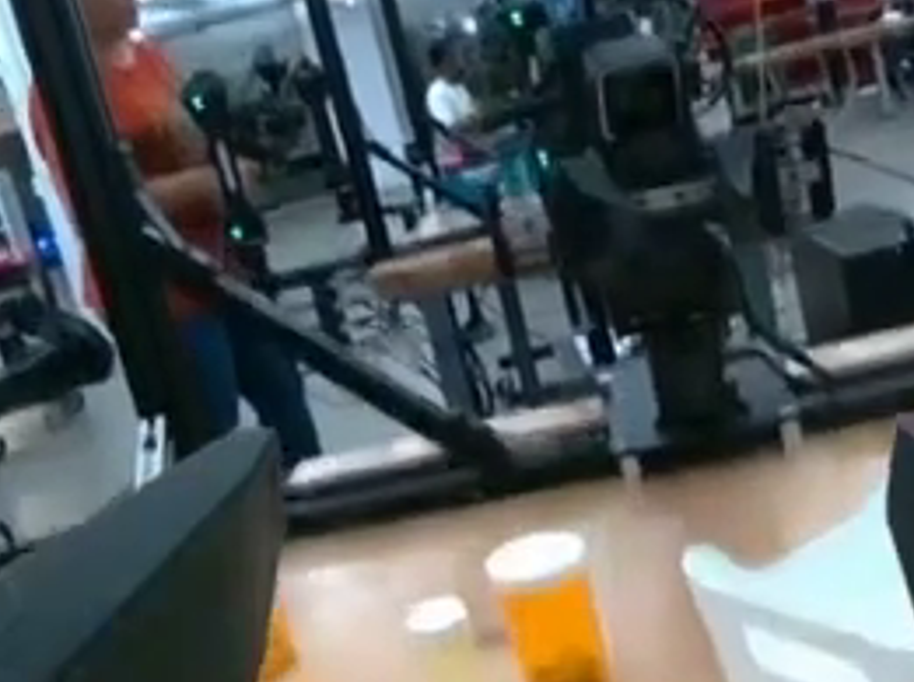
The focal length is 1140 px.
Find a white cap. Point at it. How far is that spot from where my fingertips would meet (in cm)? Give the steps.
Where the fingertips would meet: pixel (614, 483), depth ≈ 10.9 cm
White cap: pixel (530, 561), depth ≈ 51.3 cm
Forward = object depth − fingertip depth = 51.3 − 10.9 = 40.4 cm
Right of the fingertips ≈ 0.1 cm
Down from the fingertips ≈ 10.4 cm
Straight-line distance = √(forward² + right² + down²) = √(40.4² + 0.1² + 10.4²) = 41.7 cm
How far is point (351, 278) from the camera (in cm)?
224.0
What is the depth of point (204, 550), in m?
0.080
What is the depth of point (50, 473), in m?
3.785
